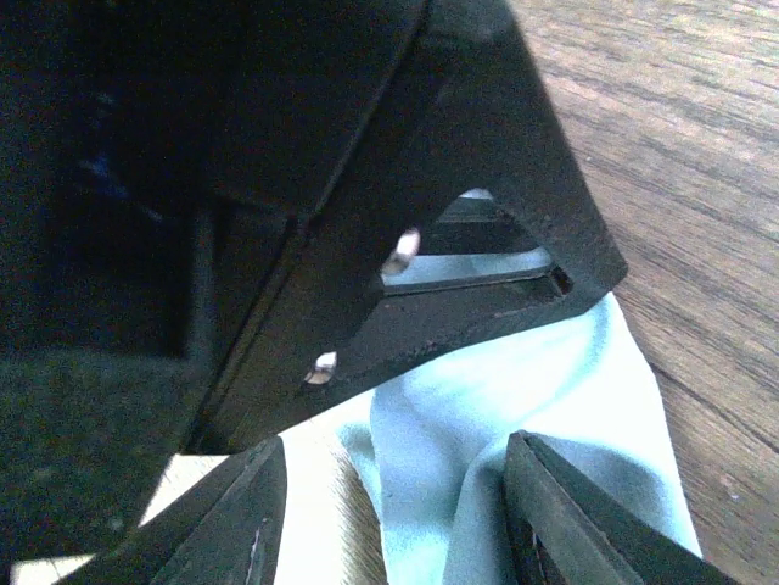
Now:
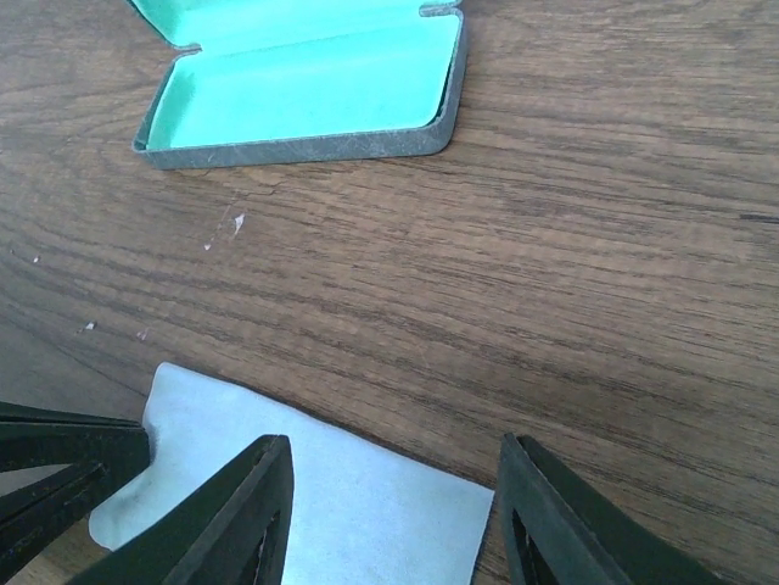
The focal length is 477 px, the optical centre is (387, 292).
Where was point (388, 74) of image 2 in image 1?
out of view
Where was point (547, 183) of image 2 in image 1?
out of view
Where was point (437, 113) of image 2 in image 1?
out of view
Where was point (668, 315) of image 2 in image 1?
out of view
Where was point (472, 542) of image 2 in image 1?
out of view
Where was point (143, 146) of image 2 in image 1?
out of view
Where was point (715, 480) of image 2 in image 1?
out of view
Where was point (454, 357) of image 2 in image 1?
out of view
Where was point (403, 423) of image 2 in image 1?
out of view
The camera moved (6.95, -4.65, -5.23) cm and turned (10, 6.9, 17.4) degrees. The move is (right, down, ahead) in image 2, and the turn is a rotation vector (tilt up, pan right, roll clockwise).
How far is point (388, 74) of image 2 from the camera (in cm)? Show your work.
Match in image 1: out of view, so can't triangulate
Depth ~ 21.7 cm
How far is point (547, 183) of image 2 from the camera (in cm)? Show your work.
Match in image 1: out of view, so can't triangulate
Depth ~ 17.2 cm
